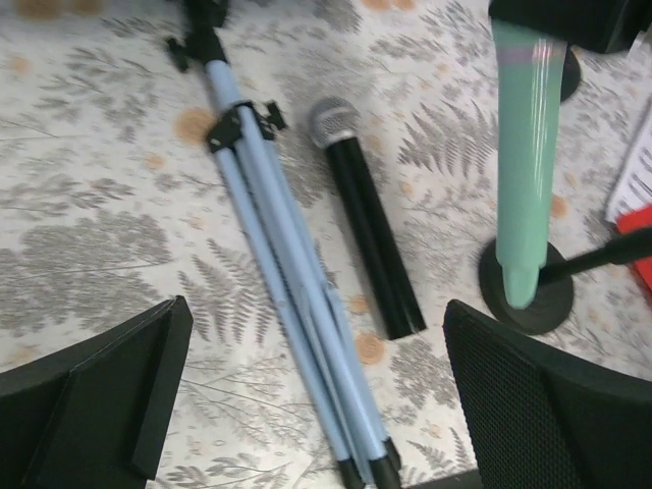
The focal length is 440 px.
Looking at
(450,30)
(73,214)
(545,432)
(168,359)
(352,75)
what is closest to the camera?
(545,432)

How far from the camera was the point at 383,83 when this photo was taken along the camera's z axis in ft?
1.61

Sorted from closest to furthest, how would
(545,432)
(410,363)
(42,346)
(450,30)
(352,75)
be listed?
(545,432) → (42,346) → (410,363) → (352,75) → (450,30)

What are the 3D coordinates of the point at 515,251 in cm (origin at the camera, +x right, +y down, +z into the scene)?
(12.6, 0.4, 29.1)

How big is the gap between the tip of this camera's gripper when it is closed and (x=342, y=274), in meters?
0.25

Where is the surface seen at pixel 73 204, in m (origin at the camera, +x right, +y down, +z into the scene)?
(-0.204, -0.033, 0.349)

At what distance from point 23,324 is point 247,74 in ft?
0.97

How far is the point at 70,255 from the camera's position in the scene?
0.34 m

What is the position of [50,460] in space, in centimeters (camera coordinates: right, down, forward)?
(-4.7, 3.7, 7.2)

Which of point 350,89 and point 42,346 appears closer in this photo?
point 42,346

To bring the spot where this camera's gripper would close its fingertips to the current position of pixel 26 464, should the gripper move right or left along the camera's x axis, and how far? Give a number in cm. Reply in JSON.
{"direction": "left", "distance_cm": 4.3}

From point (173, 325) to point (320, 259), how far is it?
27.1cm

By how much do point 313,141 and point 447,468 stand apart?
312 mm

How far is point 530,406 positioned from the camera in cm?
8.8

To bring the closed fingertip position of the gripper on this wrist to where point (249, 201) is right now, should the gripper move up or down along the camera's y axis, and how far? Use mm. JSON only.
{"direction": "up", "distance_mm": 58}

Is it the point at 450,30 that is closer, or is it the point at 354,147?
the point at 354,147

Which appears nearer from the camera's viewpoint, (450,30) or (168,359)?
(168,359)

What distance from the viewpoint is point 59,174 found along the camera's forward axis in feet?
1.16

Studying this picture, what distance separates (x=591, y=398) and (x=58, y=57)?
0.47 meters

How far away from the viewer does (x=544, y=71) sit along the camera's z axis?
238mm

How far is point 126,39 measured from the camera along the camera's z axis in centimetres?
41.2

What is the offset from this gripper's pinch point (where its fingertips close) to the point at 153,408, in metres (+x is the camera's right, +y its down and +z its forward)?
(-0.042, 0.024, -0.033)

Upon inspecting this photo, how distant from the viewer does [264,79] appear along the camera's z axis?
17.47 inches

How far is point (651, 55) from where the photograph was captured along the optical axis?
2.198 feet

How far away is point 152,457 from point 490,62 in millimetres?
583

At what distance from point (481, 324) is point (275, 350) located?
0.27 m

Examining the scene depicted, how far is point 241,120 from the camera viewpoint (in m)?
0.36
